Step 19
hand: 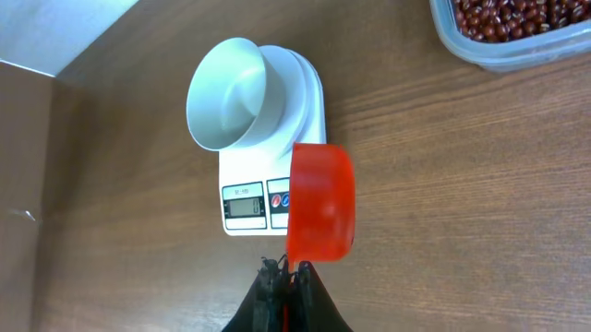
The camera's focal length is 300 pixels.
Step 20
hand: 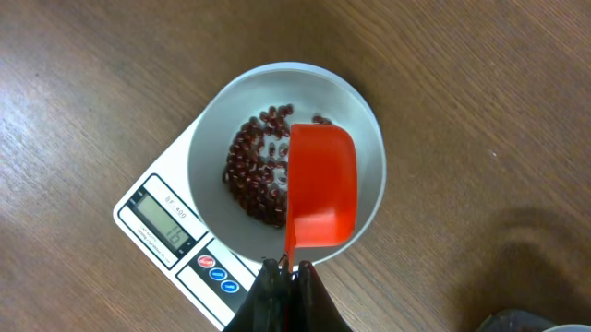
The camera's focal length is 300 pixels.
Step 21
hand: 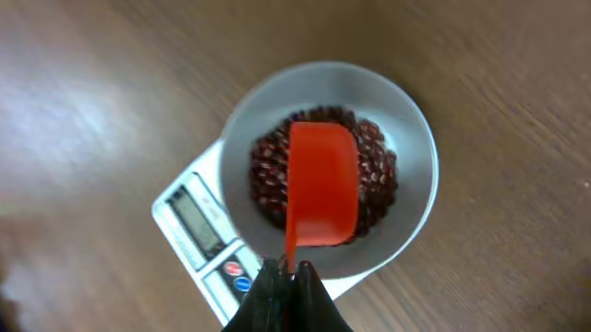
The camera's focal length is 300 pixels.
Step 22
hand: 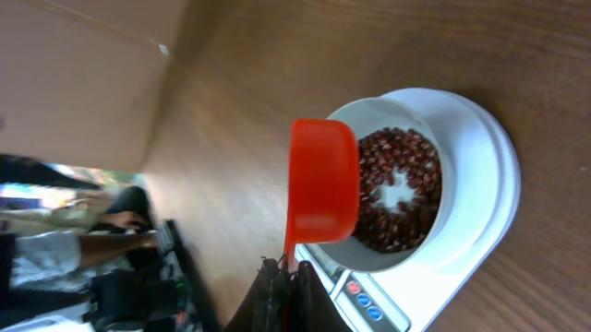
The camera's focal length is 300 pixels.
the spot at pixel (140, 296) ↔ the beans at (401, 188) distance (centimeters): 44.9
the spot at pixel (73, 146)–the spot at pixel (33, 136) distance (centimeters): 8.9
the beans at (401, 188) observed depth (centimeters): 22.7
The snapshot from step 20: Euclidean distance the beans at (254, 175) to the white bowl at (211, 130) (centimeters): 4.7
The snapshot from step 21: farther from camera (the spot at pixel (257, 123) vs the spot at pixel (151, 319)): spot at pixel (151, 319)
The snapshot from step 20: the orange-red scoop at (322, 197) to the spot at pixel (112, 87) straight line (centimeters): 25.5
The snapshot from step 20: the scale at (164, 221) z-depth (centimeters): 25.3
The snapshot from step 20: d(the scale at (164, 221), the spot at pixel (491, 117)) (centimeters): 29.4
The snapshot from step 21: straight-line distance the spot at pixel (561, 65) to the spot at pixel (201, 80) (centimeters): 29.1
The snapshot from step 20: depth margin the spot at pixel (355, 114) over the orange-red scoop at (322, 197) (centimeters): 8.3
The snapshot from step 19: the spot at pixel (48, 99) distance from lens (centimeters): 88.6
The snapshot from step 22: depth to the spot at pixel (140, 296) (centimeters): 47.3
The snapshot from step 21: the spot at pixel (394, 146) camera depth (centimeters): 19.4
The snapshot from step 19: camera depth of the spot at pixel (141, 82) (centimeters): 59.0
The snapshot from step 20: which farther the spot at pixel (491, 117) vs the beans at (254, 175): spot at pixel (491, 117)
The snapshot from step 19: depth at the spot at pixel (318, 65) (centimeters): 35.3
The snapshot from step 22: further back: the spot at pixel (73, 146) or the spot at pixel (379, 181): spot at pixel (73, 146)
